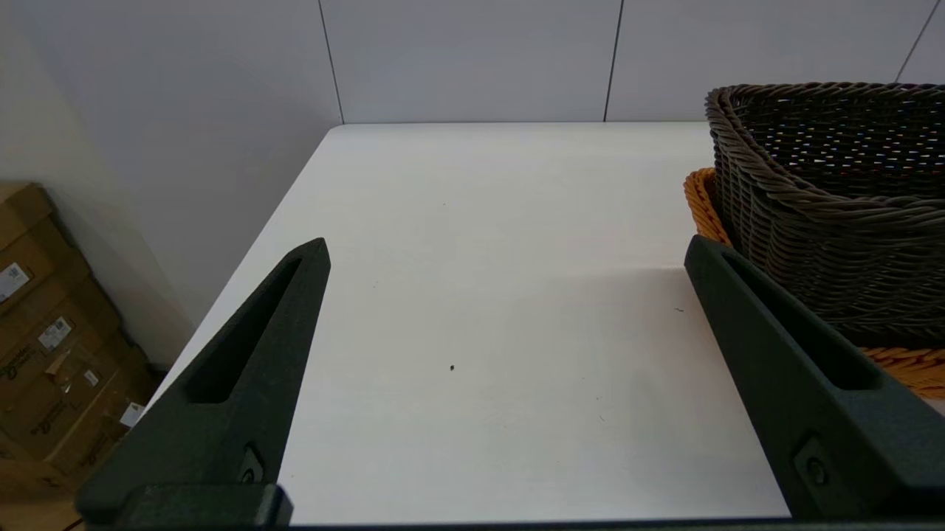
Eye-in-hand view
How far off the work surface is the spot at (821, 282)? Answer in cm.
~11.5 cm.

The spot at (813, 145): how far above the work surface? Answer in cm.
~12.1 cm.

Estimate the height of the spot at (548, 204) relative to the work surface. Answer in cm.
~0.0 cm.

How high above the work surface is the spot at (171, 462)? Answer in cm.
~23.0 cm.

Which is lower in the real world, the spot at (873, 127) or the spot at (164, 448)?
The spot at (873, 127).

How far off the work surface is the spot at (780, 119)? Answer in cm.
~14.0 cm.

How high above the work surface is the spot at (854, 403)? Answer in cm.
~22.9 cm.

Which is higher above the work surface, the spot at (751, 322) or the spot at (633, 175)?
The spot at (751, 322).

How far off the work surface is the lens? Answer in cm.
~29.1 cm.

